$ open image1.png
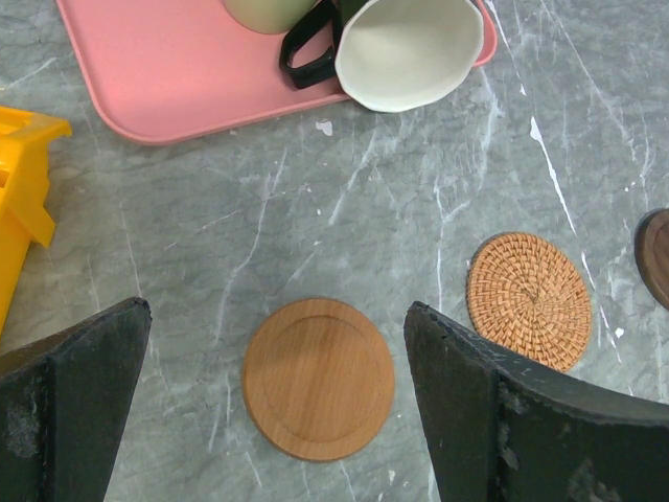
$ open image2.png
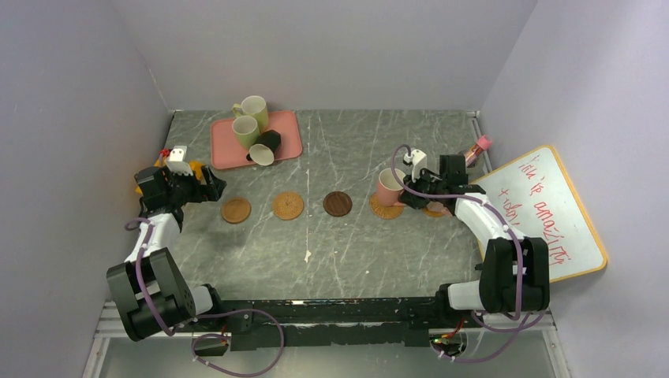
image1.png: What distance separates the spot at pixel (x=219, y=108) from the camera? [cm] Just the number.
28.3

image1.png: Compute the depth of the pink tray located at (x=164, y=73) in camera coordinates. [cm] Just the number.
27.7

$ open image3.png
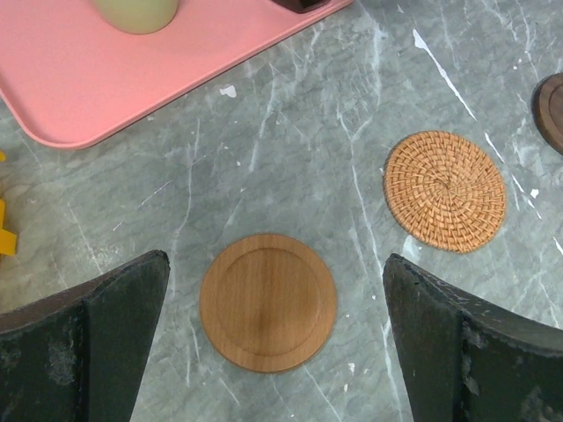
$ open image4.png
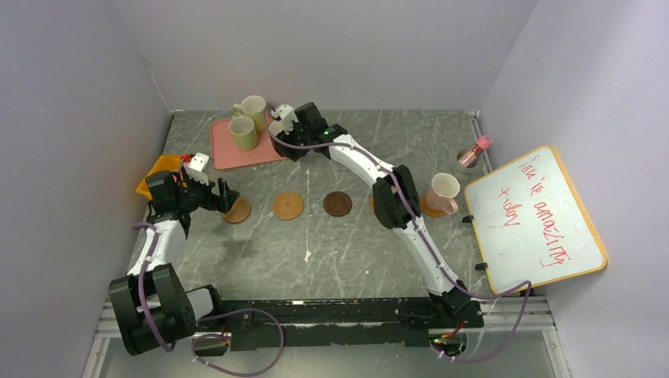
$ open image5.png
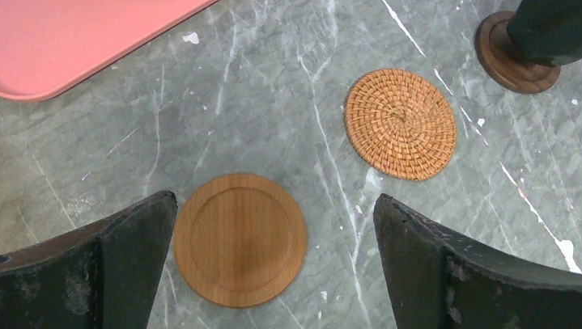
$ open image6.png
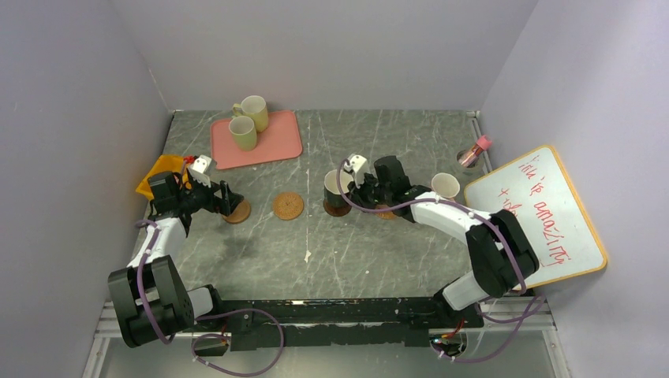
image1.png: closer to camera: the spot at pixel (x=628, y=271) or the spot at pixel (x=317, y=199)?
spot at pixel (x=317, y=199)

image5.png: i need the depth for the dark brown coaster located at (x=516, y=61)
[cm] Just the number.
33.0

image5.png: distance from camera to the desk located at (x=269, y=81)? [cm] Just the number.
28.2

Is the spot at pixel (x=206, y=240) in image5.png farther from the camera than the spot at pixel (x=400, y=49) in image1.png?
no

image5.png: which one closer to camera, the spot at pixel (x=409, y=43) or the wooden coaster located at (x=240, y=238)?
wooden coaster located at (x=240, y=238)

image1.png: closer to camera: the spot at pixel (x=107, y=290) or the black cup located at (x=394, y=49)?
spot at pixel (x=107, y=290)

